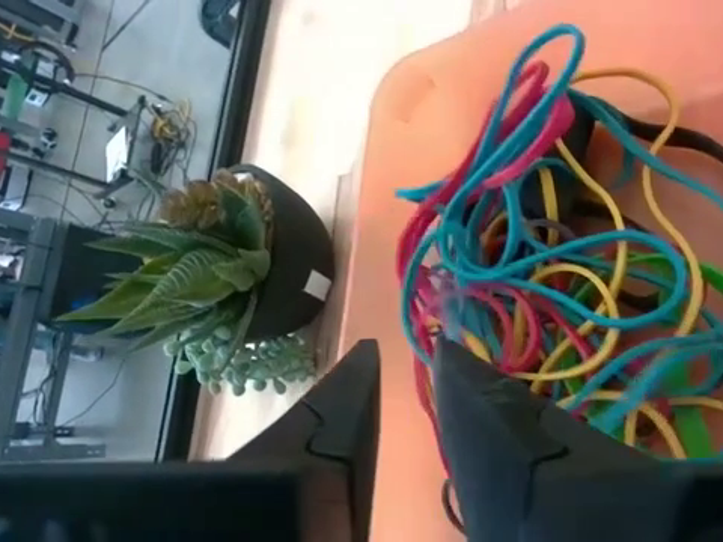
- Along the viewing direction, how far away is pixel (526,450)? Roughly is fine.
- 60 millimeters
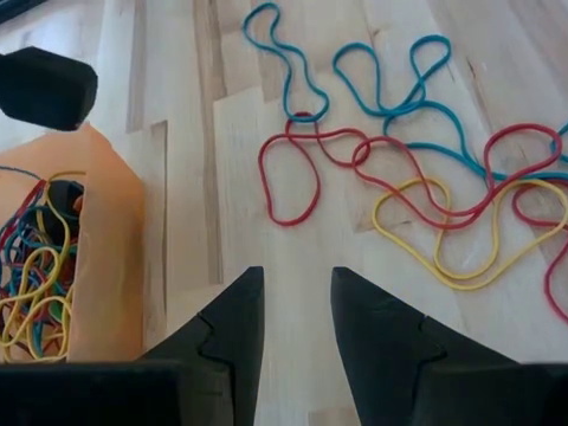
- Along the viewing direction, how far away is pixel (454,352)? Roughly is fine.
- 62 millimeters
